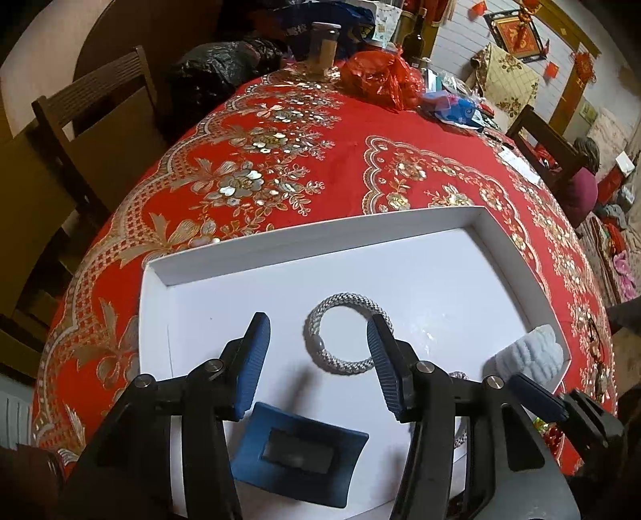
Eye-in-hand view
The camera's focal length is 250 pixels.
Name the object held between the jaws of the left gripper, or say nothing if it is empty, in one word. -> Nothing
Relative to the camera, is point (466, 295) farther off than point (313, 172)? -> no
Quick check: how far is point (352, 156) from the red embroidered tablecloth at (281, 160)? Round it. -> approx. 4 inches
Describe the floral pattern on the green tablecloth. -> The tablecloth is red rather than green, with a floral pattern in gold and white tones.
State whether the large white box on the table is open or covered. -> The large white box is open.
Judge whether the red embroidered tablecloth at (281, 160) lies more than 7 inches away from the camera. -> yes
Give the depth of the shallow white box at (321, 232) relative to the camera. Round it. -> approx. 7 inches
